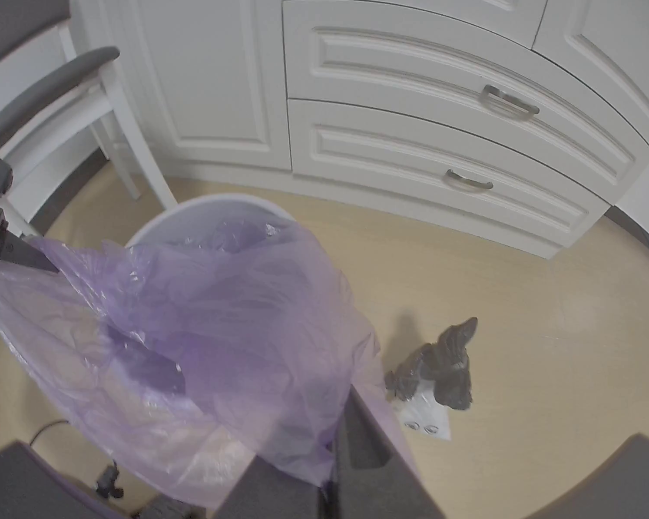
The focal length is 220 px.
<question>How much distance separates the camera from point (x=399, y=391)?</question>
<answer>~29.7 centimeters.</answer>
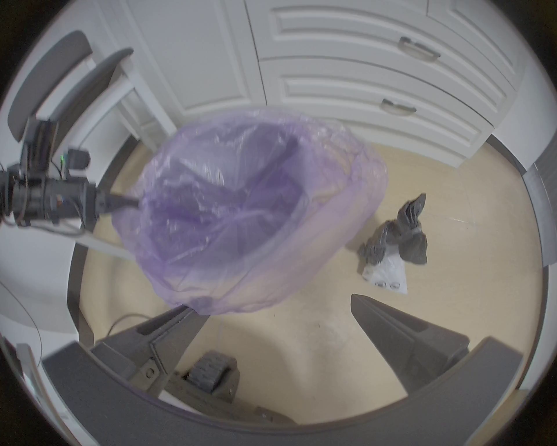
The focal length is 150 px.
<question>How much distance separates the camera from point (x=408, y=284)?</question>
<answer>~28.2 centimeters.</answer>
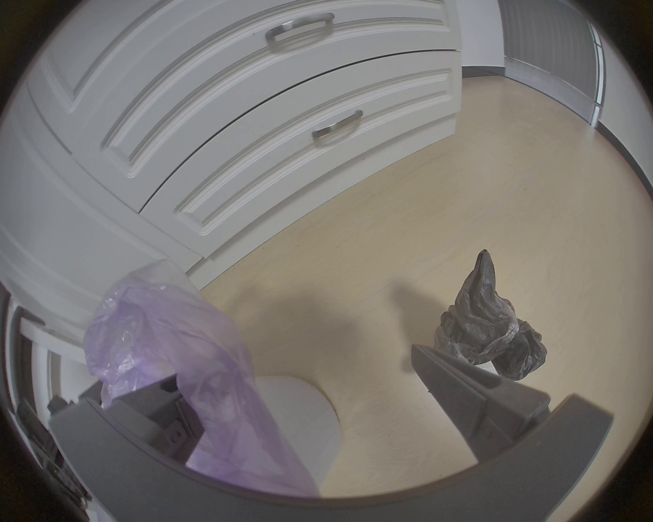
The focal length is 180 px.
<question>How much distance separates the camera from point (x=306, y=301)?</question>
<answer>~32.8 centimeters.</answer>
